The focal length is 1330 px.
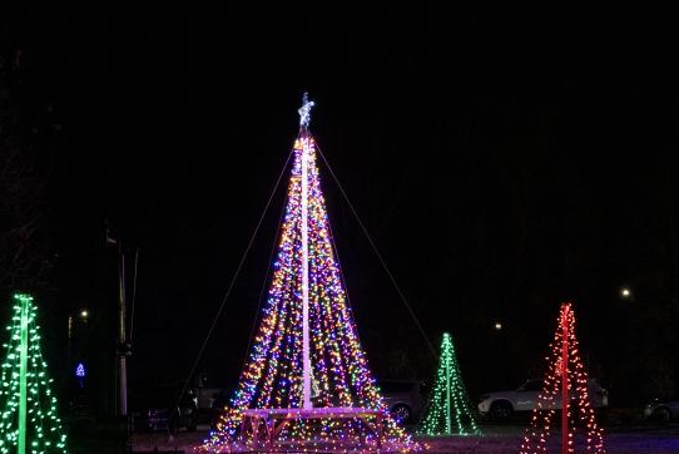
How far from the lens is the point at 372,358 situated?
47.9m

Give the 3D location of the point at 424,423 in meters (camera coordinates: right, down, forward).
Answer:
(2.47, 5.74, 39.08)

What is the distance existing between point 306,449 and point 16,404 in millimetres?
15417

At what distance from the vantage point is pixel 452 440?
1270 inches

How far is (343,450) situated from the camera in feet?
90.1

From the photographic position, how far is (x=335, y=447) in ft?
93.3

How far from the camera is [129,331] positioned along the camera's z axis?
111ft

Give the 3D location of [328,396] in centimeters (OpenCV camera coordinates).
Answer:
(-23, 361, 2837)

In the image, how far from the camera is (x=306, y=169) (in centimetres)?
2789

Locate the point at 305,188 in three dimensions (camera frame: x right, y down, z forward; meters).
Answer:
(-0.72, -0.80, 27.79)

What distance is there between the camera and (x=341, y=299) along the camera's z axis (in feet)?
91.5

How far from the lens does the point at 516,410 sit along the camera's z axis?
45908mm

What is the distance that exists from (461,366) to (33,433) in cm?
3533

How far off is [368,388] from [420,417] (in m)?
12.5

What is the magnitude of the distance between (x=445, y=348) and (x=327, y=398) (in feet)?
26.9

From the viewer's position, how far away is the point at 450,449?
2837cm

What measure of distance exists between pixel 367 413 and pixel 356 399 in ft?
8.12
